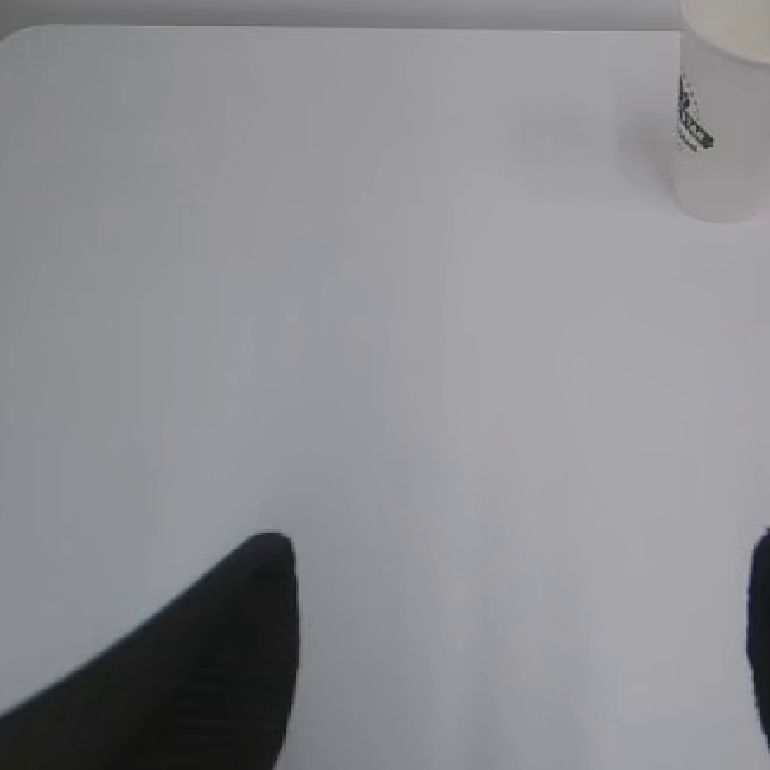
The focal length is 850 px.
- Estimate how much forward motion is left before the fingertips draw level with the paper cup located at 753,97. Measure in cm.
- Roughly 34.7cm ahead of the tips.
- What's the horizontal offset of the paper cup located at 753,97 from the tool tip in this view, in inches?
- Close to 4.6in to the right.
